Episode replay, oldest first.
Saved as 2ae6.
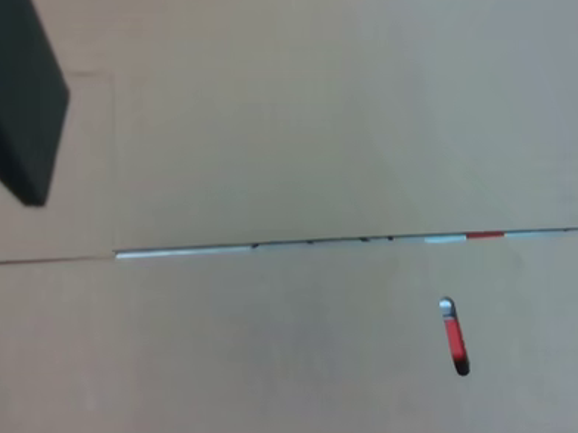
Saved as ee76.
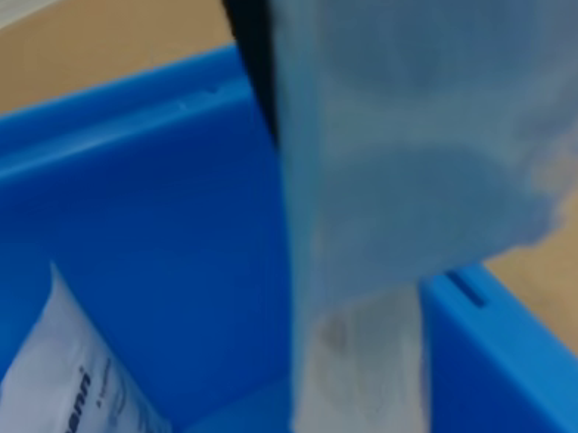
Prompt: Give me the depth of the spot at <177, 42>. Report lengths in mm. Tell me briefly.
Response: The spot at <177, 42> sits about 404 millimeters away.

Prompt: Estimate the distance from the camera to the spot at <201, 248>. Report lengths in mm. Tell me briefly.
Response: Estimated at 222 millimeters.

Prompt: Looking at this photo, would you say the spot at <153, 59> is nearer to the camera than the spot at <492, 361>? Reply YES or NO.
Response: NO

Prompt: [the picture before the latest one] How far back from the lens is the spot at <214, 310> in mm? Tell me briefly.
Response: Close to 289 millimeters.

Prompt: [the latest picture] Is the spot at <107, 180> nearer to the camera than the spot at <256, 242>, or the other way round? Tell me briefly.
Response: The spot at <107, 180> is the nearer one.

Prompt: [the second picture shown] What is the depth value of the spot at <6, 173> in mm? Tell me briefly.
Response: About 182 millimeters from the camera.

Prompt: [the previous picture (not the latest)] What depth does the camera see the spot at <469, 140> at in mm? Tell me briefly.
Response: Depth: 339 millimeters.

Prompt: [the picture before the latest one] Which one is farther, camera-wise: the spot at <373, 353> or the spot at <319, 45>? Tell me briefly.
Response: The spot at <319, 45> is more distant.

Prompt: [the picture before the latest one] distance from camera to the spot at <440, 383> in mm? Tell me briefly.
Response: Estimated at 288 millimeters.

